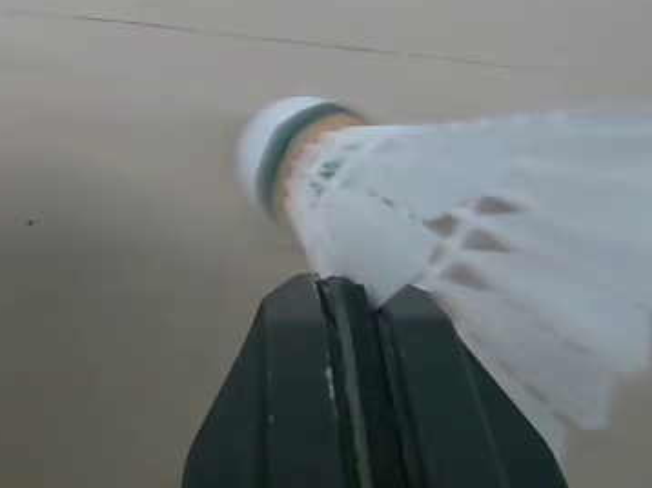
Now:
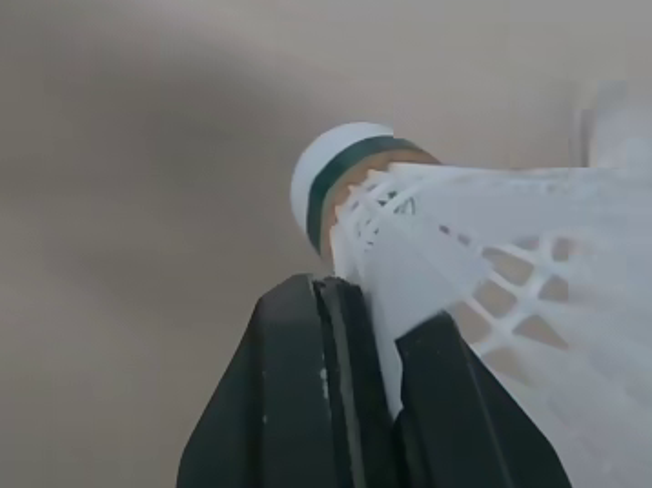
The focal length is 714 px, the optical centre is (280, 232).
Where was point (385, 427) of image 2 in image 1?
on the gripper
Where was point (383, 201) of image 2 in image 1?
moved
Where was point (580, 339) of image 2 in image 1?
moved
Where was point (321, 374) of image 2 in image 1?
on the gripper
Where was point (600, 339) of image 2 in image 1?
moved
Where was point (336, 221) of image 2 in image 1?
moved
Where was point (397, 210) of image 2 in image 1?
moved
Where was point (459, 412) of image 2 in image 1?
on the gripper
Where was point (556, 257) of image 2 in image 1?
moved
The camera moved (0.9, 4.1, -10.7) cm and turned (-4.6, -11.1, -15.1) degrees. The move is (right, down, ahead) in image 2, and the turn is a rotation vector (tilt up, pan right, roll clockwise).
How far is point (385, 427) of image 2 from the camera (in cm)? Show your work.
In image 1: it moves with the camera, so can't triangulate
Estimated depth: about 6.5 cm
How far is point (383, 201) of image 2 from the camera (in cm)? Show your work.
In image 1: it moved, so can't triangulate
Estimated depth: about 10.8 cm
